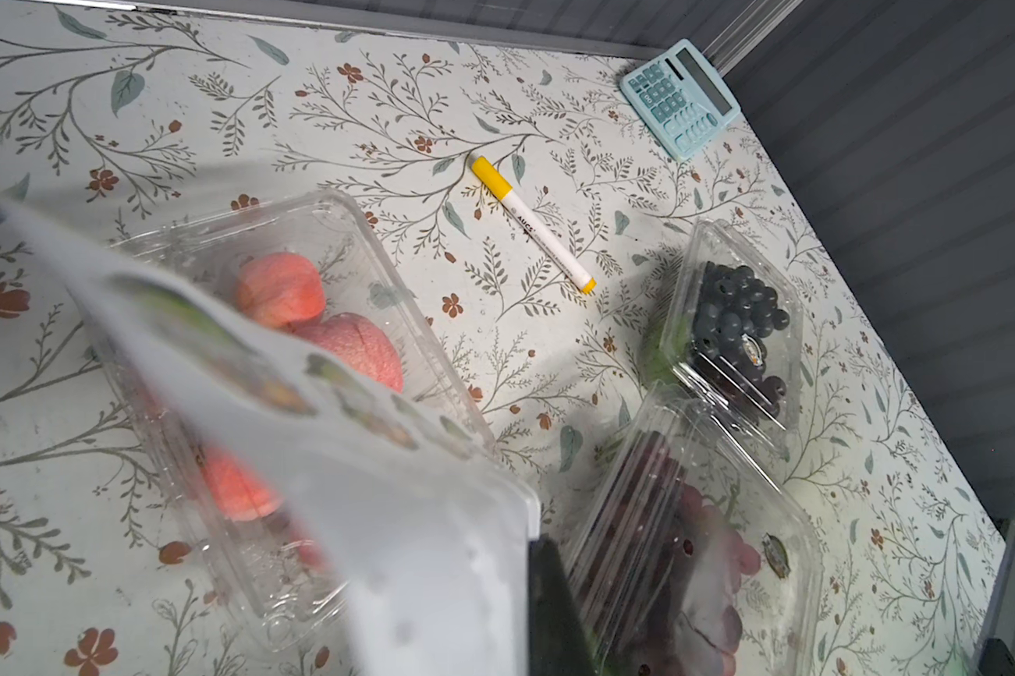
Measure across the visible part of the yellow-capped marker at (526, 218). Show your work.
Actual size ≈ 14.1 cm
Edges: (474, 159), (591, 291)
Size in pixels = √((591 - 474)² + (291 - 159)²) = 176 px
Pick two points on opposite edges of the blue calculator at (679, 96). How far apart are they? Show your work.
Actual size ≈ 11.8 cm
Edges: (652, 60), (711, 138)
Size in pixels = √((711 - 652)² + (138 - 60)²) = 98 px
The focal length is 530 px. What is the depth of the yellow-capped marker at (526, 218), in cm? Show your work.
Depth = focal length · actual size / size in pixels = 530 · 14.1 / 176 = 42.5 cm
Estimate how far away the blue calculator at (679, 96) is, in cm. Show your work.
Depth = focal length · actual size / size in pixels = 530 · 11.8 / 98 = 63.8 cm
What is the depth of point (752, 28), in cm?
81.6
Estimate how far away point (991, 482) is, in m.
0.698
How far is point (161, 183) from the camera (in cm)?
30.4
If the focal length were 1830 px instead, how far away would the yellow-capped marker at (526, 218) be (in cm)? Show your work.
Depth = focal length · actual size / size in pixels = 1830 · 14.1 / 176 = 146.6 cm
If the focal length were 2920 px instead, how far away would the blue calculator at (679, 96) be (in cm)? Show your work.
Depth = focal length · actual size / size in pixels = 2920 · 11.8 / 98 = 351.6 cm
